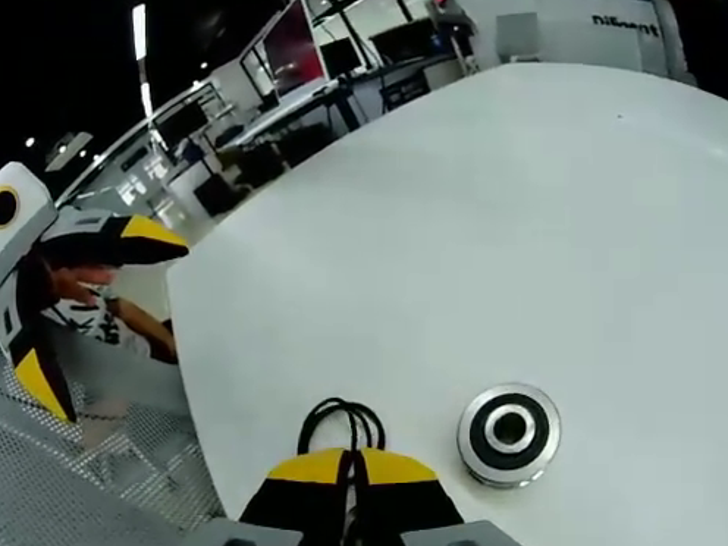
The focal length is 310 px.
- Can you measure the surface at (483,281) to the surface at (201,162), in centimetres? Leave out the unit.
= 380.9
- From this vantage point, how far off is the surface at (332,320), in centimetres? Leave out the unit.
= 20.7
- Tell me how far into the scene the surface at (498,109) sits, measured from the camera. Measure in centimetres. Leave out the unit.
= 42.7
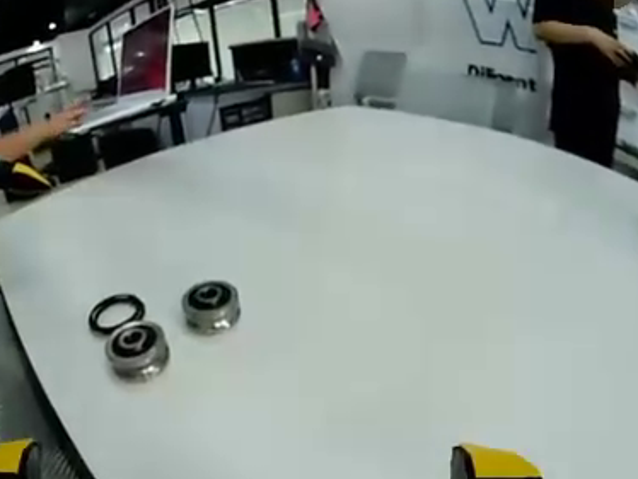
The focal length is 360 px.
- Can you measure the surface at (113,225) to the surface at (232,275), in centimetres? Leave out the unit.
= 20.7
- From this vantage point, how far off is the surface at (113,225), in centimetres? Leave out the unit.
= 39.6
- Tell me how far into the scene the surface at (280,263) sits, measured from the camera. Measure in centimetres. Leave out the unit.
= 32.0
